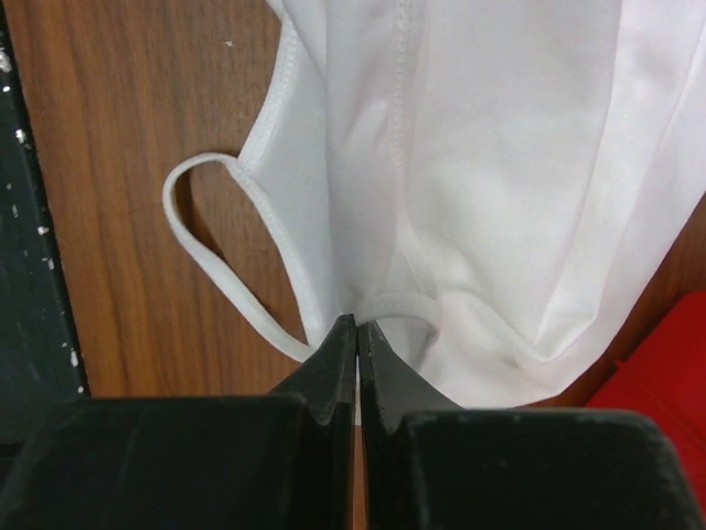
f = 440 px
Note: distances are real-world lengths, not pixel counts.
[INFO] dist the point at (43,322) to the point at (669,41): 0.247 m.
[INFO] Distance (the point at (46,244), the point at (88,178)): 0.032 m.
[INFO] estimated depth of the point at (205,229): 0.166 m.
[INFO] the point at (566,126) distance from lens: 0.140 m.
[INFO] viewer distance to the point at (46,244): 0.164 m.
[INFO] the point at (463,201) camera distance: 0.153 m.
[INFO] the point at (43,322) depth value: 0.175 m.
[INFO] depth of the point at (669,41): 0.133 m.
